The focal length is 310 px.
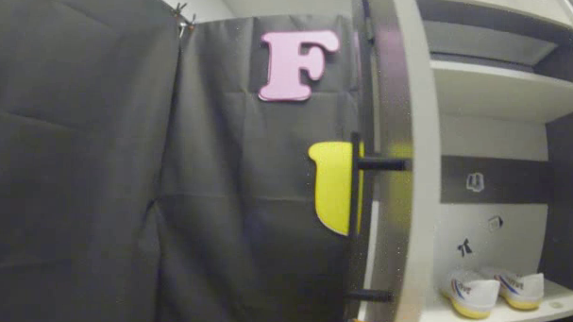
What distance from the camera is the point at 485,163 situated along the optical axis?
61.6 cm

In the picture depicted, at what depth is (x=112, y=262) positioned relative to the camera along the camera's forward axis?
2.470ft

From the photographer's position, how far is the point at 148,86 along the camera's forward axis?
995mm

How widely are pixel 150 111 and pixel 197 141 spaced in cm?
22.0

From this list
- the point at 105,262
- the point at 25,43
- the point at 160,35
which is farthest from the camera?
the point at 160,35

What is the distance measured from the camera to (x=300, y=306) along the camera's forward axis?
2.964ft

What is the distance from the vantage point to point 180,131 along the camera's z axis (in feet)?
3.453

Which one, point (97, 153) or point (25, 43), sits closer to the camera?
point (25, 43)

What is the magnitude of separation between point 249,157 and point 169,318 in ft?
2.448

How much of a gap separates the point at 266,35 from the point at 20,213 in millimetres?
1125

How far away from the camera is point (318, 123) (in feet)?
3.335

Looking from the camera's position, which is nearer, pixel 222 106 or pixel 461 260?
pixel 461 260

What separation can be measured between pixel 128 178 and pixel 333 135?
0.695m

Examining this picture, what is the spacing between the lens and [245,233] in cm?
97.4

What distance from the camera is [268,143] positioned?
1.029 metres

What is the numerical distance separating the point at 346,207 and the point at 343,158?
0.174 meters

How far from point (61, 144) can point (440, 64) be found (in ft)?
2.858

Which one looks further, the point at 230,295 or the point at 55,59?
the point at 230,295

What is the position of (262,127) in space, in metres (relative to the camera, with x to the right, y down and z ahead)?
(-0.081, -0.132, 1.045)

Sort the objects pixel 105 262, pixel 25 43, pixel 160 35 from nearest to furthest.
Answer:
pixel 25 43
pixel 105 262
pixel 160 35

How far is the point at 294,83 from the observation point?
3.528 feet

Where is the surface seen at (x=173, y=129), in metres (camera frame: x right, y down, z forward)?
(-0.419, -0.137, 1.062)

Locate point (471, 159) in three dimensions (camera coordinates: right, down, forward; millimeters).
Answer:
(445, -12, 625)
